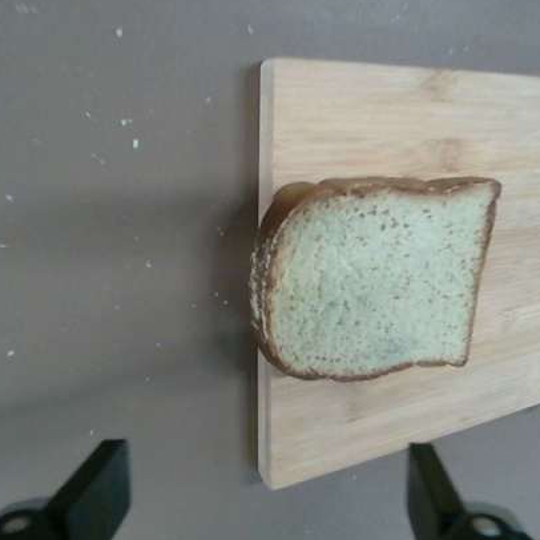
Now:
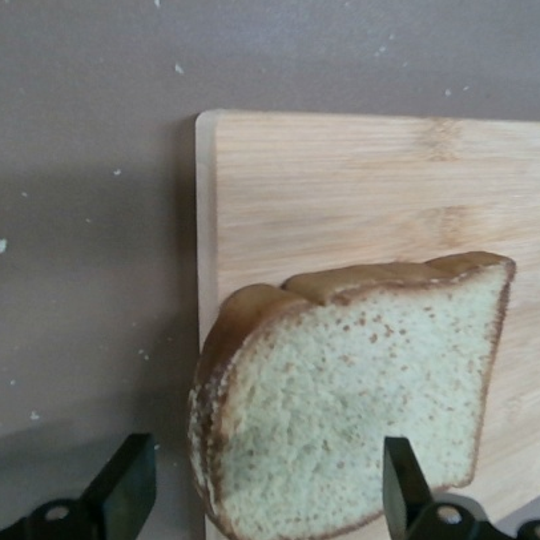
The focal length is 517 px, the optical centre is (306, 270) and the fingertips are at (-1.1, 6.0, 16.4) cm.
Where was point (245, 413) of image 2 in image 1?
[288, 267]
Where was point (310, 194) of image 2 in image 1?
[339, 120]
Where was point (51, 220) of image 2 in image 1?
[165, 129]
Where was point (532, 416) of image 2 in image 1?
[527, 329]
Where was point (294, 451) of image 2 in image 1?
[322, 304]
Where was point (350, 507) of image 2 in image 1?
[364, 359]
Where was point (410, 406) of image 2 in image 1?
[412, 287]
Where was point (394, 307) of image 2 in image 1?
[399, 205]
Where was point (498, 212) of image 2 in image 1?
[491, 146]
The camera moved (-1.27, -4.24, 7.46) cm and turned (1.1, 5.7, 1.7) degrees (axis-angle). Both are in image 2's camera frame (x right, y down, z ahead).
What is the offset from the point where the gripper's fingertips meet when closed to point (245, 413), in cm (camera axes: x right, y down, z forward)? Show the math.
Same point in image 1: (288, 267)
Lens distortion: small
Corrected for the turn = (288, 267) rotated by (-1.1, -5.7, -1.7) degrees = (236, 278)
Shift in y = 278 - 413 = -135 px
Pixels from centre = 278 - 270 = 8 px
Depth = (focal length * move down - pixels from centre * move ahead) / shift = (517 * (-4.24) - 8 * 7.46) / (-135) = (-2192.08 - 59.68) / (-135) = -2251.76 / (-135) = 16.7 cm
Right of the camera = (x - centre x) * depth / focal length = (245 - 306) * 16.7 / 517 = -2.0 cm
Down from the camera = (y - centre y) * depth / focal length = (413 - 270) * 16.7 / 517 = 4.6 cm
Offset = (right, down, depth) - fingertips = (-2.0, 4.6, 16.7) - (-1.1, 6.0, 16.4) = (-0.9, -1.4, 0.3) cm
Between the fingers? maybe
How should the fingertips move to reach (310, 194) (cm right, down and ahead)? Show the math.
Same point in image 1: (339, 120)
Lens distortion: small
Corrected for the turn = (339, 120) rotated by (-1.1, -5.7, -1.7) degrees = (283, 131)
Shift in y = 131 - 194 = -63 px
Pixels from centre = 131 - 270 = -139 px
Depth = (focal length * move down - pixels from centre * move ahead) / shift = (517 * (-4.24) - (-139) * 7.46) / (-63) = (-2192.08 - (-1036.94)) / (-63) = -1155.14 / (-63) = 18.3 cm
Right of the camera = (x - centre x) * depth / focal length = (310 - 306) * 18.3 / 517 = 0.1 cm
Down from the camera = (y - centre y) * depth / focal length = (194 - 270) * 18.3 / 517 = -2.7 cm
Offset = (right, down, depth) - fingertips = (0.1, -2.7, 18.3) - (-1.1, 6.0, 16.4) = (1.2, -8.7, 1.9) cm
Between the fingers? no
